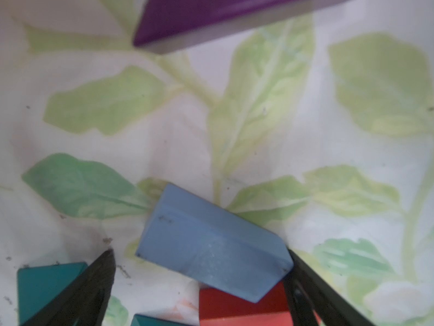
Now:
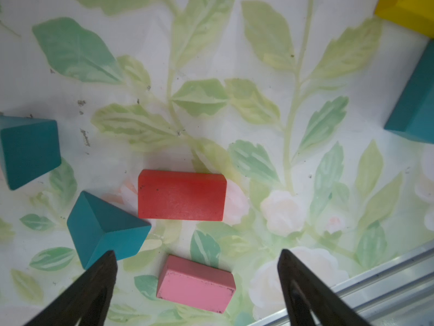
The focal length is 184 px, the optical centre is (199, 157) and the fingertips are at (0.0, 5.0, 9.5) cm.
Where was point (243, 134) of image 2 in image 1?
[335, 232]
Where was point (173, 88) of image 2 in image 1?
[223, 201]
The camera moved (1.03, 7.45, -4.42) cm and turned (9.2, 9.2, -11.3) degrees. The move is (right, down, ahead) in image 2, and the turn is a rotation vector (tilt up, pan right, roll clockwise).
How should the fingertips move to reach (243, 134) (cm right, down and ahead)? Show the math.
Same point in image 1: (335, 232)
Lens distortion: small
Without the rotation = (335, 232) rotated by (-9.2, -9.2, 11.3) degrees = (284, 283)
Disparity in y = 283 - 134 = 149 px
Pixels from centre = 283 - 157 = 126 px
Depth = (focal length × move down - pixels from centre × move ahead) / disparity = (184 × 7.45 - 126 × (-4.42)) / 149 = (1370.8 - (-556.92)) / 149 = 1927.72 / 149 = 12.9 cm
Right of the camera = (x - centre x) × depth / focal length = (243 - 199) × 12.9 / 184 = 3.1 cm
Down from the camera = (y - centre y) × depth / focal length = (134 - 157) × 12.9 / 184 = -1.6 cm
From the fingertips = (right, down, depth) - fingertips = (3.1, -1.6, 12.9) - (0.0, 5.0, 9.5) = (3.1, -6.6, 3.4) cm
Between the fingers? no
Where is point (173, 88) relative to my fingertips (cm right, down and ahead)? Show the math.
Same point in image 1: (223, 201)
Lens distortion: small
Without the rotation = (223, 201) rotated by (-9.2, -9.2, 11.3) degrees = (181, 235)
Disparity in y = 235 - 88 = 147 px
Pixels from centre = 235 - 157 = 78 px
Depth = (focal length × move down - pixels from centre × move ahead) / disparity = (184 × 7.45 - 78 × (-4.42)) / 147 = (1370.8 - (-344.76)) / 147 = 1715.56 / 147 = 11.7 cm
Right of the camera ≈ -1.7 cm
Down from the camera ≈ -4.1 cm
From the fingertips = (right, down, depth) - fingertips = (-1.7, -4.1, 11.7) - (0.0, 5.0, 9.5) = (-1.7, -9.1, 2.2) cm
Between the fingers? no
